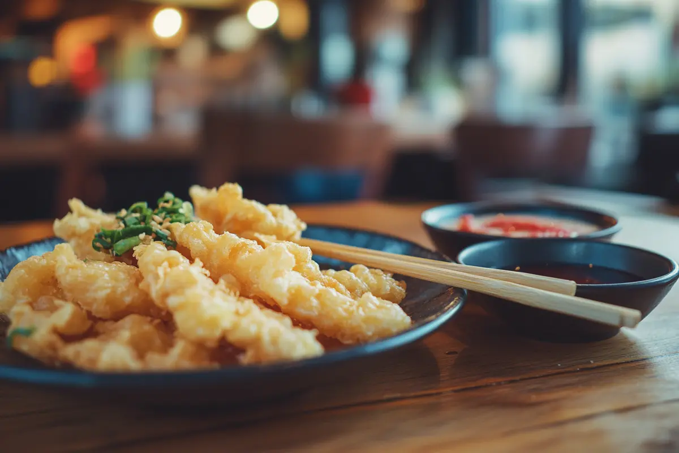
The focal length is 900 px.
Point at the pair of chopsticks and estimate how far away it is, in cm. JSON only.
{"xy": [488, 282], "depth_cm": 40.6}
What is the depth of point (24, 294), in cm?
40.1
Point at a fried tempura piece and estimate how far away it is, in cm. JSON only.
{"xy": [291, 285], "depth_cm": 39.3}
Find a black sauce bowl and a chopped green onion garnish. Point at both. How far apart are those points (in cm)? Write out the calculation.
Black sauce bowl: at (548, 210), depth ≈ 60.2 cm
Chopped green onion garnish: at (143, 225), depth ≈ 43.7 cm
Difference in the image plane ≈ 23.4 cm
Depth difference = 60.2 - 43.7 = 16.5 cm
Total distance = √(difference in the image plane² + depth difference²) = √(23.4² + 16.5²) = 28.6 cm
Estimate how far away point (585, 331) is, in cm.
41.9
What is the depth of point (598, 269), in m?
0.468
